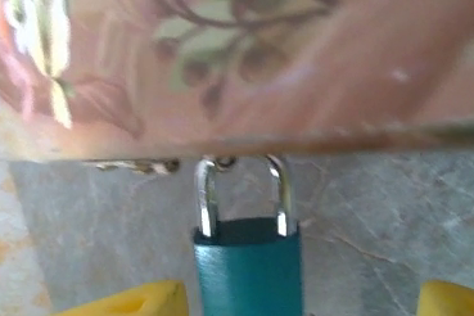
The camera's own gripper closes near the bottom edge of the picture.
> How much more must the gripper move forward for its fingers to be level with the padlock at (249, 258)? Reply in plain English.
2 cm or so.
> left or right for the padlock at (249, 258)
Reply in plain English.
Going by the photo, left.
